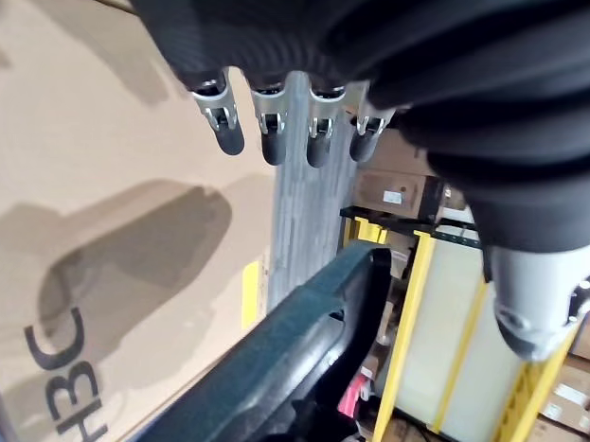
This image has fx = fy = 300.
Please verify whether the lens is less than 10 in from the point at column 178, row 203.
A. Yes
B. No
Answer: B. No
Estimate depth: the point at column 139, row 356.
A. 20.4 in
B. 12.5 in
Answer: B. 12.5 in
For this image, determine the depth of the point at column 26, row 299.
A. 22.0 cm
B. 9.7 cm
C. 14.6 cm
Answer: A. 22.0 cm
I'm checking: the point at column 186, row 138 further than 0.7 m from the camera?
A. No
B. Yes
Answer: A. No
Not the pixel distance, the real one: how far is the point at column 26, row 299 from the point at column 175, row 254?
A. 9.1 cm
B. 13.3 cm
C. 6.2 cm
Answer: B. 13.3 cm
